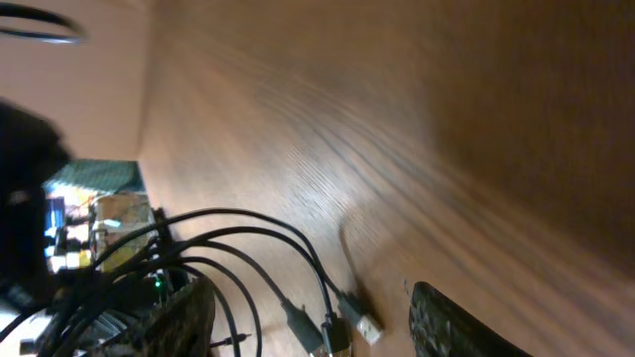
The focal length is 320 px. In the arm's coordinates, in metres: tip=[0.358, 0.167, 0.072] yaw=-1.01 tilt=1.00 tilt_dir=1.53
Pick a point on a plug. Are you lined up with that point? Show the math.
Plug: at (355, 313)
Going straight down, the gripper lands at: (458, 262)
Gap right in the image ≈ -0.063 m
Gap up in the image ≈ -0.040 m
Image right, in the arm's axes = (cos(yaw), sin(yaw)) = (cos(-1.01), sin(-1.01)) = (0.532, -0.847)
Image up, in the arm's axes = (-sin(yaw), cos(yaw)) = (0.847, 0.532)
Move = gap right * image right + gap up * image up = -0.063 * (0.532, -0.847) + (-0.040) * (0.847, 0.532) = (-0.067, 0.032) m
Target = tip + move = (0.358, 0.167) + (-0.067, 0.032) = (0.291, 0.199) m
Length of the move = sqrt((-0.067)^2 + 0.032^2) = 0.074 m
Lined up (within 0.02 m)? 0.074 >= 0.02, so no
